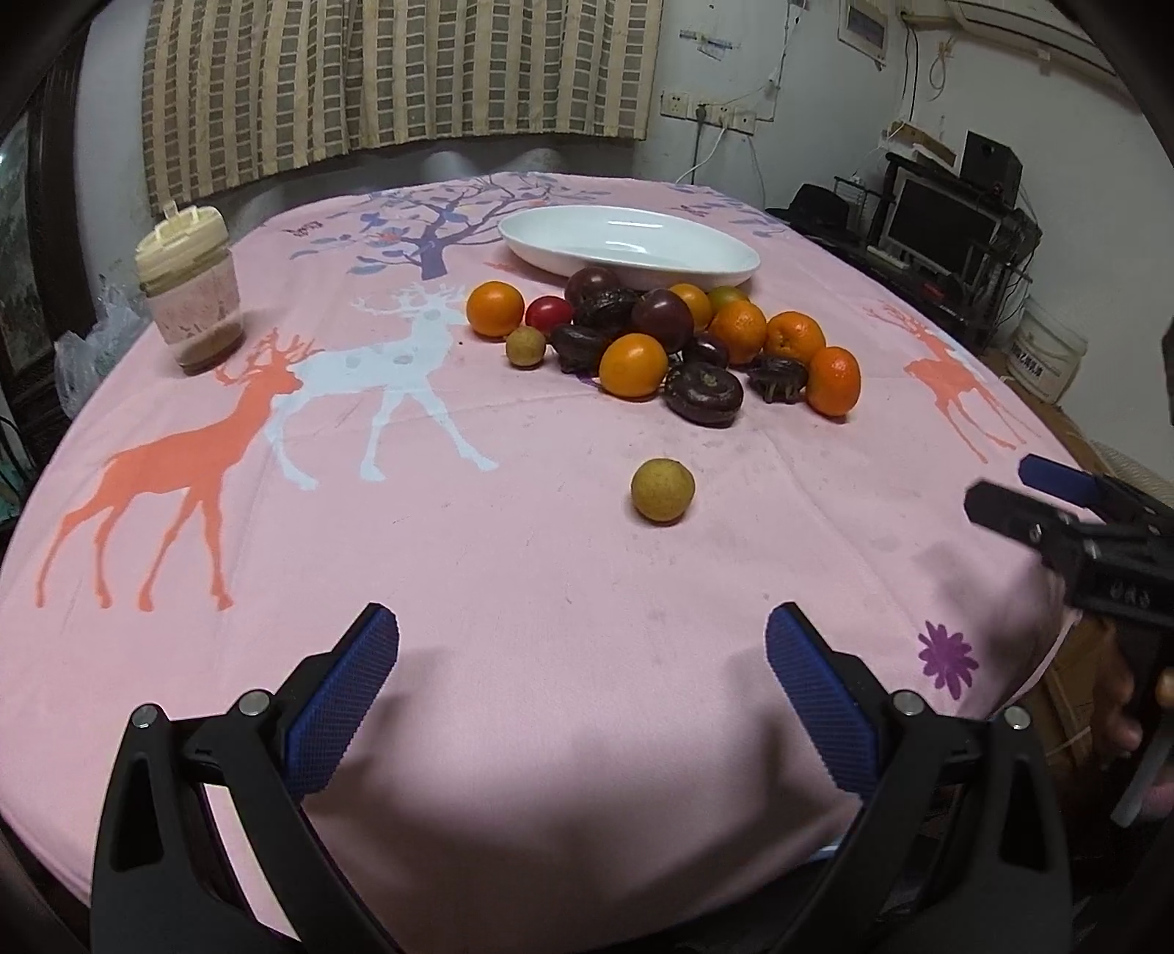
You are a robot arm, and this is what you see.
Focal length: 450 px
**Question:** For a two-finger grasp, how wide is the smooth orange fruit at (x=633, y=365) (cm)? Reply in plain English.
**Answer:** From the image, the width of the smooth orange fruit at (x=633, y=365) is estimated at 3 cm.

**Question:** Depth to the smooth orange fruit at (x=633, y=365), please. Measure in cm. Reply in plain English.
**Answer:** The smooth orange fruit at (x=633, y=365) is at a depth of 23 cm.

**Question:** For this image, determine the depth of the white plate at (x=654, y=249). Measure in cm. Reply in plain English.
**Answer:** In this image, the depth of the white plate at (x=654, y=249) is roughly 44 cm.

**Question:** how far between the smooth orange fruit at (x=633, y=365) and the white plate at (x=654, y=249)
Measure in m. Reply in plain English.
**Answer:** Measured in 3D, the distance from the smooth orange fruit at (x=633, y=365) to the white plate at (x=654, y=249) is 0.29 m.

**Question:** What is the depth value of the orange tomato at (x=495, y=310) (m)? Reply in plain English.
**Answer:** The distance from the camera to the orange tomato at (x=495, y=310) is 0.27 m.

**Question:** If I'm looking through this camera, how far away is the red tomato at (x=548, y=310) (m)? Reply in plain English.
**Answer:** The camera is separated from the red tomato at (x=548, y=310) by 0.27 m.

